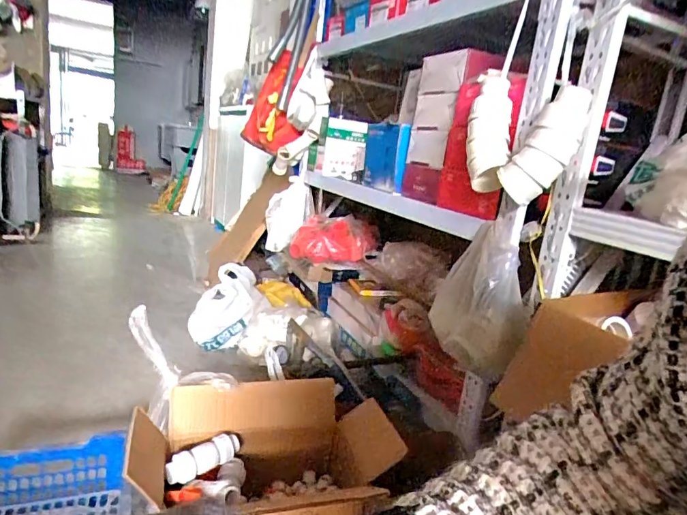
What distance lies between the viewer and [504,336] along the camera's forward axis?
92.3 cm

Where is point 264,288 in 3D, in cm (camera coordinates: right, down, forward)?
(-29.2, 11.4, 167.6)

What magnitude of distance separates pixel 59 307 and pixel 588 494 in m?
1.856

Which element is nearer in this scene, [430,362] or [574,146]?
[574,146]

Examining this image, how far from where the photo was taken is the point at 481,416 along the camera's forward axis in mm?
956

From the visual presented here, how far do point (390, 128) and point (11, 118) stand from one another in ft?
6.245

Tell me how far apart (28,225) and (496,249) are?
2379 mm

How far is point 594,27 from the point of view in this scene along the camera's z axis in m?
0.803

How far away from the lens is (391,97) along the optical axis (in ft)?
6.583

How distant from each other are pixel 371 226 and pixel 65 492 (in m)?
1.242

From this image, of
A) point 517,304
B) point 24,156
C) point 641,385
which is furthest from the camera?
point 24,156

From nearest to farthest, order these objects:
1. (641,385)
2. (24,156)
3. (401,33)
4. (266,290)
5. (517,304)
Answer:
(641,385) → (517,304) → (401,33) → (266,290) → (24,156)

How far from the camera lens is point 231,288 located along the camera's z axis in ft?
4.890

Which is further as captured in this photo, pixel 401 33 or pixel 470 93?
pixel 401 33

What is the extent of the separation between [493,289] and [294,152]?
42.74 inches

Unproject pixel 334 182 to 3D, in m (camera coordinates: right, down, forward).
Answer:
(-0.031, -0.255, 1.539)

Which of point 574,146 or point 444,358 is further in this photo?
point 444,358

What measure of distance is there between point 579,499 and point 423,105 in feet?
3.700

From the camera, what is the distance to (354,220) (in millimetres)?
1736

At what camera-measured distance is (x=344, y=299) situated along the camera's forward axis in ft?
4.866

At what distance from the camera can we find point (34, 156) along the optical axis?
2.308m

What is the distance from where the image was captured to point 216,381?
2.676ft

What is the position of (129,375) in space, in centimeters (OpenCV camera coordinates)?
(-57.8, 32.0, 123.0)
